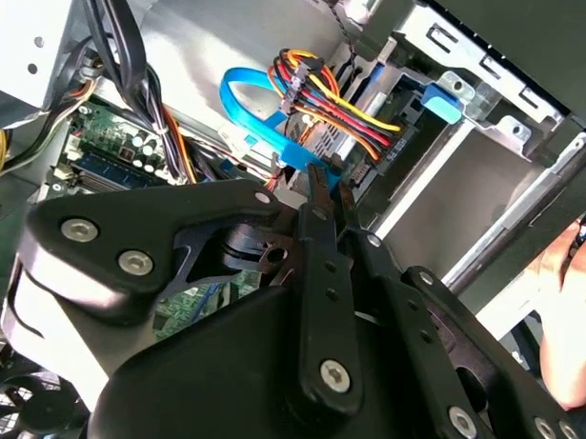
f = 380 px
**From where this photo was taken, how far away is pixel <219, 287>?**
Approx. 35.3 centimetres

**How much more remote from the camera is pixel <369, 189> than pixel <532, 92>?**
Approx. 3.4 centimetres

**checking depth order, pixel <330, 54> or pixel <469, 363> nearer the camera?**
Pixel <469, 363>

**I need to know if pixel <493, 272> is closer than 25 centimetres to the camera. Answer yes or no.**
Yes

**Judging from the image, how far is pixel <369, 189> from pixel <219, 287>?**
Approx. 21.8 centimetres

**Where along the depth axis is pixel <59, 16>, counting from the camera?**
Approx. 12.6 centimetres

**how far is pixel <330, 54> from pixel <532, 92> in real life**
Approx. 17.7 centimetres

